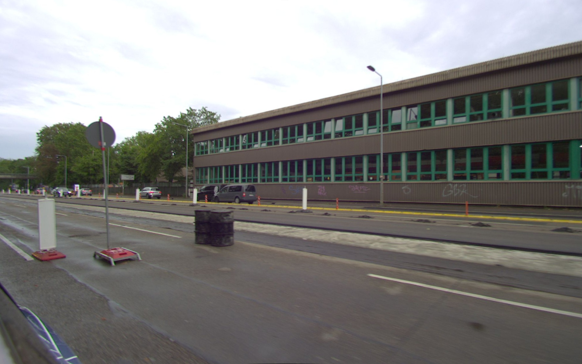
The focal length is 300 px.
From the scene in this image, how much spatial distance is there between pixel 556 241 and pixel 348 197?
72.4 ft

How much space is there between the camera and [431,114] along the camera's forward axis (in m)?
30.4

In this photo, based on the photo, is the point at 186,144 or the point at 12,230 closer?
the point at 12,230

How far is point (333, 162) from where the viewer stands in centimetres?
3070

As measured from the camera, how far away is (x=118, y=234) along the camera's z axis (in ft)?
34.8

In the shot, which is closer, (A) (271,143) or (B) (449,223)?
(B) (449,223)

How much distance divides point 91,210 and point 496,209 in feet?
95.9

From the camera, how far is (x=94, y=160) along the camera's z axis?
7811 centimetres

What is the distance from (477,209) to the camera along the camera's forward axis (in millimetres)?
20764

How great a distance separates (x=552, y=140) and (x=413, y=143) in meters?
8.87

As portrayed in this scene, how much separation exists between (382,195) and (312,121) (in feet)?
35.4

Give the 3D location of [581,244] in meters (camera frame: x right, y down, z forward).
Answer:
(6.83, 1.42, 6.99)

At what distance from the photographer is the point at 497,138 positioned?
21.6 m

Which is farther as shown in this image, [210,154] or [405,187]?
[210,154]

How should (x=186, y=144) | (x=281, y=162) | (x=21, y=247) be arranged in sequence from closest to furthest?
(x=21, y=247), (x=281, y=162), (x=186, y=144)

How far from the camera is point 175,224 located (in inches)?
524

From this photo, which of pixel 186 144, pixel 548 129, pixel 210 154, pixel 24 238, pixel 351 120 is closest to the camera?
pixel 24 238

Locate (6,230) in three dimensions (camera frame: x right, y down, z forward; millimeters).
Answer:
(-11129, 1902, 12030)

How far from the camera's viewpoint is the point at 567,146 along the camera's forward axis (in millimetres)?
22583

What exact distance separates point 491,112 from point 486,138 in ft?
5.86

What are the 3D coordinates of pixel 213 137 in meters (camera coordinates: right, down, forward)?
(-10.64, -6.09, 44.10)

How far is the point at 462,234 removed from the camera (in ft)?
28.0

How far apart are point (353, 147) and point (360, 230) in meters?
20.2
